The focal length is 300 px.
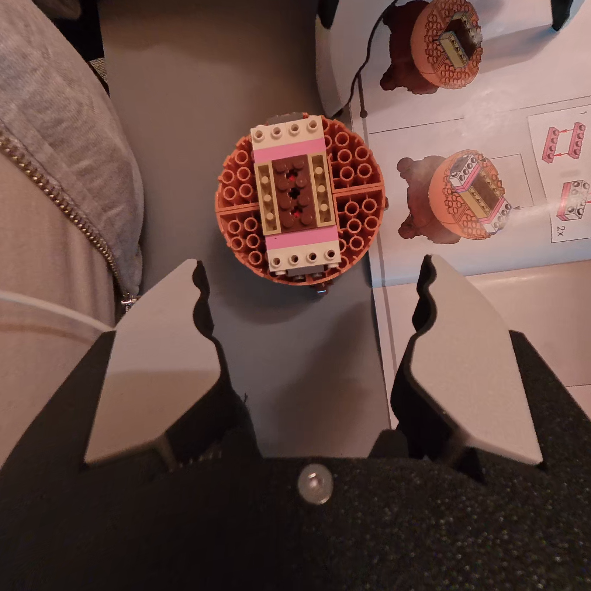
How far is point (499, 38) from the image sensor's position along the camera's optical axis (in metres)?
0.162

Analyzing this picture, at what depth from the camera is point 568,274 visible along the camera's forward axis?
0.545 ft

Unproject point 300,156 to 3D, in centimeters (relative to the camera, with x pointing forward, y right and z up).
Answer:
(12.5, 0.3, 6.0)

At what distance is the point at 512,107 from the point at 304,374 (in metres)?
0.210

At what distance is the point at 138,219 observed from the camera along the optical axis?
0.627ft

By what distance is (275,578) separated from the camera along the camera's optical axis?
0.043 m

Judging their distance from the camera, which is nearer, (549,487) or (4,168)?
(549,487)

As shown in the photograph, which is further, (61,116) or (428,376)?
(61,116)

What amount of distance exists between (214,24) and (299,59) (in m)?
0.063

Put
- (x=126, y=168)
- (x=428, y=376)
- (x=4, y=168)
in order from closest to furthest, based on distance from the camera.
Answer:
(x=428, y=376), (x=4, y=168), (x=126, y=168)

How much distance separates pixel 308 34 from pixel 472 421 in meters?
0.231

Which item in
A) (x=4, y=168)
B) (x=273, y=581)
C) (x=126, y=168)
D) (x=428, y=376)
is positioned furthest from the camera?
(x=126, y=168)

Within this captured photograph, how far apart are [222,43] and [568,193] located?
238 millimetres

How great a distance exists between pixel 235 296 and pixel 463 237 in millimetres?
149

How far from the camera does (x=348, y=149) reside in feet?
0.453

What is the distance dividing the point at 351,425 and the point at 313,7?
0.271 m

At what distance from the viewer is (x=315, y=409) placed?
7.89 inches

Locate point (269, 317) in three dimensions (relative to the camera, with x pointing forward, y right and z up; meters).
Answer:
(0.201, -0.016, -0.014)

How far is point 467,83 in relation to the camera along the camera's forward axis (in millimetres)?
167

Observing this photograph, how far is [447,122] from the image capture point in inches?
6.74

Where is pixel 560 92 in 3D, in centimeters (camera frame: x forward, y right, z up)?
(15.8, 15.9, 12.1)

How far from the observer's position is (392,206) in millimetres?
180
